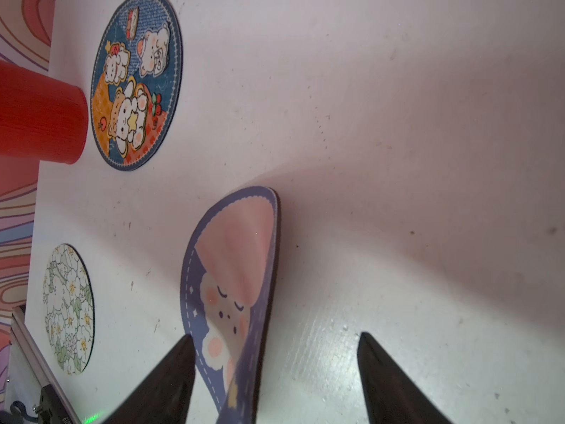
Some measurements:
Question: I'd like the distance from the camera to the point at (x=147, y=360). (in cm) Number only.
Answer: 25.0

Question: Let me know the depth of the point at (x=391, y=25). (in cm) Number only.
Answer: 14.1

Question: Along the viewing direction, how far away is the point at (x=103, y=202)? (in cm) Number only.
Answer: 30.1

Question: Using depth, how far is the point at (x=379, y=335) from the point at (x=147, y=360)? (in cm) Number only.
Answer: 24.2

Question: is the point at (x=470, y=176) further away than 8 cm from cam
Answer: yes

